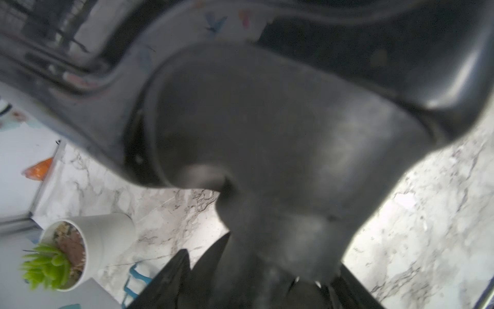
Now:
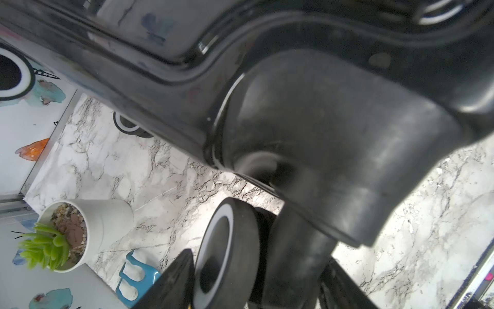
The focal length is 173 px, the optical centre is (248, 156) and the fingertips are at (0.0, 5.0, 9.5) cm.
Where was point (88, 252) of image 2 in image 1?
[88, 269]
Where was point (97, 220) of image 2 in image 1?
[96, 237]
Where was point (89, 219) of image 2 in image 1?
[88, 236]
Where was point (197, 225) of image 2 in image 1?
[198, 235]
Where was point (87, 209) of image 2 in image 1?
[85, 227]
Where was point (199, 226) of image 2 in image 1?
[199, 235]
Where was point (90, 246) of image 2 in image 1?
[90, 263]
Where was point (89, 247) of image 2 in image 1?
[89, 264]
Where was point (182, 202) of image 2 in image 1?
[181, 212]
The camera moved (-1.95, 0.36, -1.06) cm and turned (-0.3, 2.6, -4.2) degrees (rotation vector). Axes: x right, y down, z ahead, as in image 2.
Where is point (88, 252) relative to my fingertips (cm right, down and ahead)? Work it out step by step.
Match in image 1: (88, 269)
Lens distortion: small
Corrected for the turn = (88, 269) rotated by (0.3, -2.6, 4.2) degrees = (65, 260)
Shift in x = 65 − 88 = -23 px
Pixels from centre = 65 − 248 = -183 px
Depth = (focal length × move right − pixels from centre × move ahead) ÷ shift = (173 × (-1.95) − (-183) × (-1.06)) ÷ (-23) = (-337.35 − 193.98) ÷ (-23) = -531.33 ÷ (-23) = 23.1 cm
Right of the camera ≈ -21.5 cm
Down from the camera ≈ 12.0 cm
Offset = (right, down, depth) − fingertips = (-21.5, 12.0, 23.1) − (0.0, 5.0, 9.5) = (-21.5, 7.0, 13.6) cm
If I closed now, would that point be between the fingertips? no
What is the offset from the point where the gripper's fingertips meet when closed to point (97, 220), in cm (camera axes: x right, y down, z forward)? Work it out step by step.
Match in image 1: (96, 237)
Lens distortion: small
Corrected for the turn = (96, 237) rotated by (0.3, -2.6, 4.2) degrees = (76, 227)
Shift in x = 76 − 97 = -21 px
Pixels from centre = 76 − 248 = -172 px
Depth = (focal length × move right − pixels from centre × move ahead) ÷ shift = (173 × (-1.95) − (-172) × (-1.06)) ÷ (-21) = (-337.35 − 182.32) ÷ (-21) = -519.67 ÷ (-21) = 24.7 cm
Right of the camera ≈ -21.6 cm
Down from the camera ≈ 8.6 cm
Offset = (right, down, depth) − fingertips = (-21.6, 8.6, 24.7) − (0.0, 5.0, 9.5) = (-21.6, 3.6, 15.2) cm
If I closed now, would that point be between the fingertips? no
